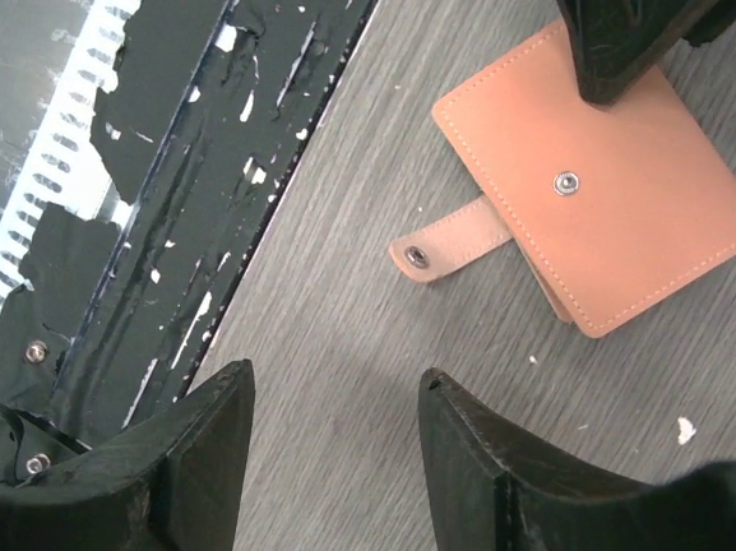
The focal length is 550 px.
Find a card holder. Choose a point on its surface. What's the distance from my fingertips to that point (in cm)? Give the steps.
Where the fingertips would meet: at (333, 380), depth ≈ 14.9 cm
Card holder: at (619, 203), depth ≈ 19.4 cm
Forward = object depth − fingertip depth = 19.4 − 14.9 = 4.5 cm
Right of the fingertips ≈ 10.0 cm
Down from the fingertips ≈ -5.7 cm
Distance = √(forward² + right² + down²) = √(4.5² + 10.0² + (-5.7)²) = 12.4 cm
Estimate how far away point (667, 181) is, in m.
0.191
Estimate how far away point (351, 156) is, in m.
0.240
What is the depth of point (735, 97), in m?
0.207
